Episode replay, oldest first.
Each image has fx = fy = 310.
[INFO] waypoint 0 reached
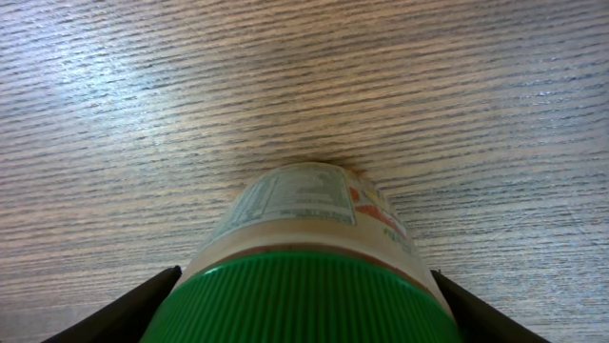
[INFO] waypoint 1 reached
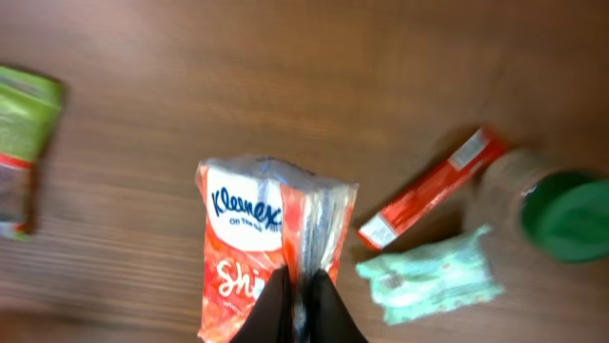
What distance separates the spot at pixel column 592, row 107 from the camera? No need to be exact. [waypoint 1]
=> about 27 centimetres
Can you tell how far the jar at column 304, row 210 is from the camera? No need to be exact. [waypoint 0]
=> about 8 centimetres
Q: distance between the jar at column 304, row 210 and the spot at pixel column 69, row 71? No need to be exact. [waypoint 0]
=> about 10 centimetres
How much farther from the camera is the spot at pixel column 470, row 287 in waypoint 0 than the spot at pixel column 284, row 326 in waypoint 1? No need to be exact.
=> 5 centimetres
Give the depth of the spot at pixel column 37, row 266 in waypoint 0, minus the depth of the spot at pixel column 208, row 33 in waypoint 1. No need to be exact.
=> -12 centimetres
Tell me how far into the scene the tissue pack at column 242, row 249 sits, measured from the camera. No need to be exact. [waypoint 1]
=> about 11 centimetres
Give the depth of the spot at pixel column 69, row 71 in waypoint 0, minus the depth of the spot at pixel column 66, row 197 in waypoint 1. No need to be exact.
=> -20 centimetres
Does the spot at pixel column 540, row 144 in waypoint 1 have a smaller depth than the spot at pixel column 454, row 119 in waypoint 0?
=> no
